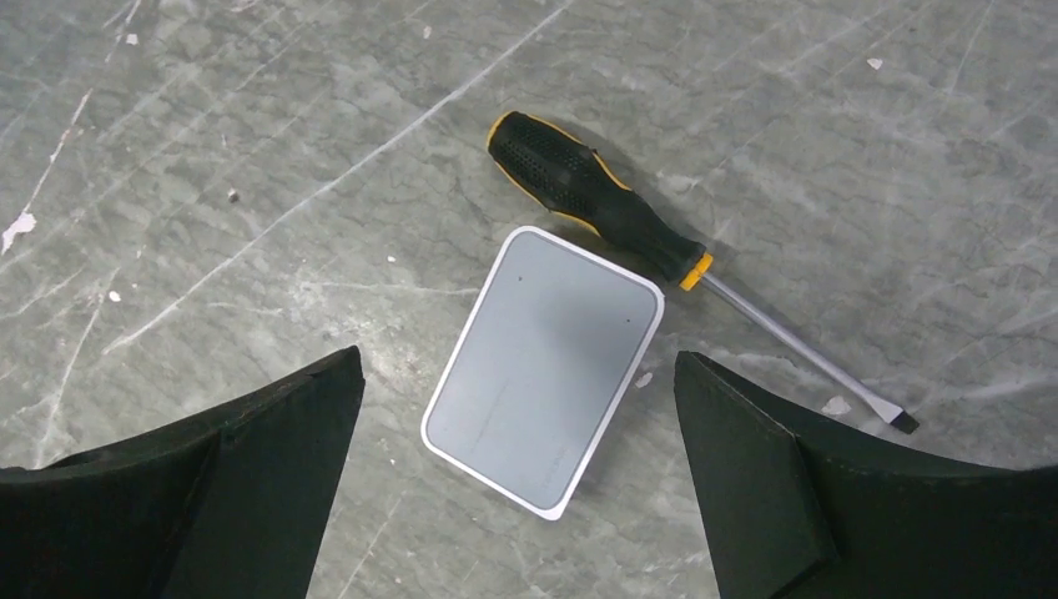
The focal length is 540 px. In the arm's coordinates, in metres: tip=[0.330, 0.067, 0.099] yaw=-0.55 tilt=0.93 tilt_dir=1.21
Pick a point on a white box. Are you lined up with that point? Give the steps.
White box: pixel (543, 399)
Spot straight below the gripper: (566, 349)
Error right in the picture ≈ -0.010 m
Error up in the picture ≈ -0.020 m
Picture right, in the arm's axes = (cos(yaw), sin(yaw)) = (cos(-0.55), sin(-0.55)) = (0.853, -0.523)
Picture up, in the arm's axes = (-sin(yaw), cos(yaw)) = (0.523, 0.853)
Move = error right * picture right + error up * picture up = -0.010 * (0.853, -0.523) + (-0.020) * (0.523, 0.853) = (-0.019, -0.012) m
New position = tip + move = (0.330, 0.067) + (-0.019, -0.012) = (0.311, 0.055) m
Length of the move = sqrt((-0.019)^2 + (-0.012)^2) = 0.022 m
Lined up (within 0.02 m)? 0.022 >= 0.02, so no
